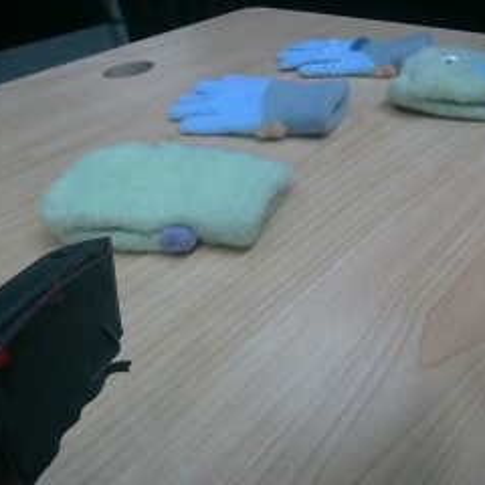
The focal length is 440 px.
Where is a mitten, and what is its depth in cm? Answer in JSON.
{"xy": [265, 108], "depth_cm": 29.3}
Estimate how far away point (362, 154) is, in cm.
26.0
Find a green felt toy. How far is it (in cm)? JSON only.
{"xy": [166, 197], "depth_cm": 20.6}
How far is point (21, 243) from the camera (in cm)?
21.8
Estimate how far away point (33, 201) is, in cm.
24.9
